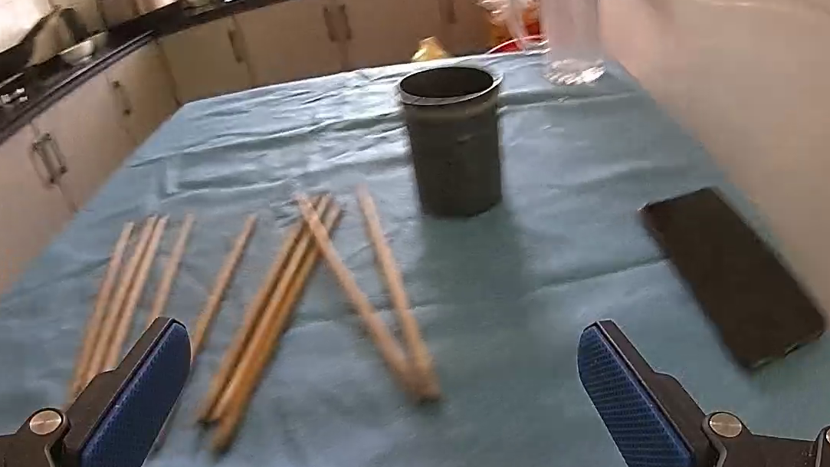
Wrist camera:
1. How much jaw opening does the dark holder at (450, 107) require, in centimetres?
6.7 centimetres.
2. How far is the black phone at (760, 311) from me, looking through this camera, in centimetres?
21.0 centimetres.
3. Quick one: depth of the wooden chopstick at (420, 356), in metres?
0.249 metres.
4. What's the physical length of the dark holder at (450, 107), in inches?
4.9 inches.
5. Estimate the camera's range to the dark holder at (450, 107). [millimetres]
318 millimetres.
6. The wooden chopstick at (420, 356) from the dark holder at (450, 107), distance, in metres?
0.165 metres.
